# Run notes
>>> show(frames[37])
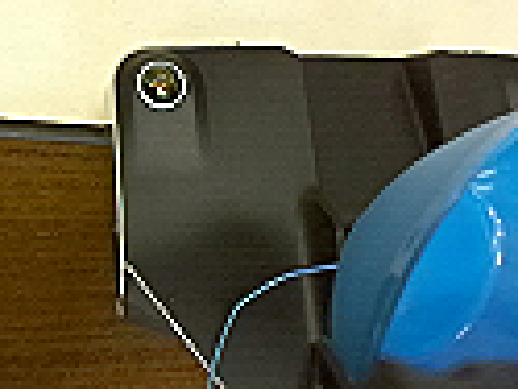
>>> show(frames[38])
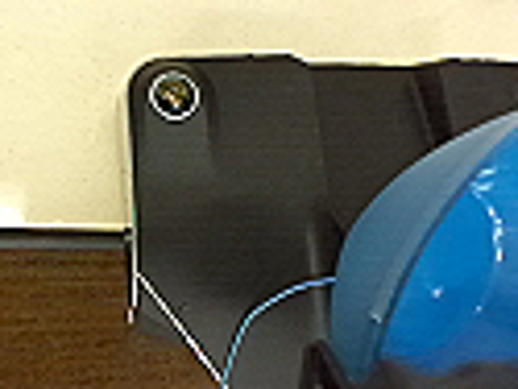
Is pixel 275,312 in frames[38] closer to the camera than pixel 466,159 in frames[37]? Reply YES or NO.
NO

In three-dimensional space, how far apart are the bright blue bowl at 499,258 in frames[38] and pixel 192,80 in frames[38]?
Approx. 14.3in

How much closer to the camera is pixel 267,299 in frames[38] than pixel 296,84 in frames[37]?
2.5in

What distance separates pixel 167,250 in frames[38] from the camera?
Approx. 16.0in

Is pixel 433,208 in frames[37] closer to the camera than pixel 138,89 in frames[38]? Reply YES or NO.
YES

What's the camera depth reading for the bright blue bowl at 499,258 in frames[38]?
Approx. 7.2in

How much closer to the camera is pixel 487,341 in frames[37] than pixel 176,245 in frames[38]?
9.2in

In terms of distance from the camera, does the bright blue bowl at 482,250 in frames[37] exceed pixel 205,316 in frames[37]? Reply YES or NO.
NO

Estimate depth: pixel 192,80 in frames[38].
Approx. 17.4in

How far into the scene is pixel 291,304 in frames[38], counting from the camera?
Approx. 16.1in

